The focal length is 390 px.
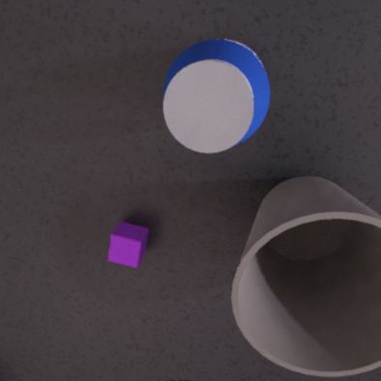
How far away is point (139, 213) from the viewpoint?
266mm

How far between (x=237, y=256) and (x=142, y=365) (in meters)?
0.129

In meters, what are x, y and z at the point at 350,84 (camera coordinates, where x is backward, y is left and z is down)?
(-0.219, -0.089, -0.059)

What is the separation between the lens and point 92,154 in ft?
0.839

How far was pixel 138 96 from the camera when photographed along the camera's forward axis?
238mm

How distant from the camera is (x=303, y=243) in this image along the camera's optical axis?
0.252 meters

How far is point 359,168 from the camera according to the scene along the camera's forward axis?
23.4cm

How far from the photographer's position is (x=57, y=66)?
0.784 feet

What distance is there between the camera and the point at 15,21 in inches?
9.18

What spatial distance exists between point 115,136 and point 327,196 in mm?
135

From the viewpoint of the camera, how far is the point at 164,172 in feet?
0.829

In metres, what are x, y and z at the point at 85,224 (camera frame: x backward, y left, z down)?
(-0.275, 0.073, 0.024)

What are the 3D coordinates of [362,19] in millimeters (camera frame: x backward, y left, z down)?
(-207, -91, -90)

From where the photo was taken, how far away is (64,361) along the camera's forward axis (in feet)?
1.062
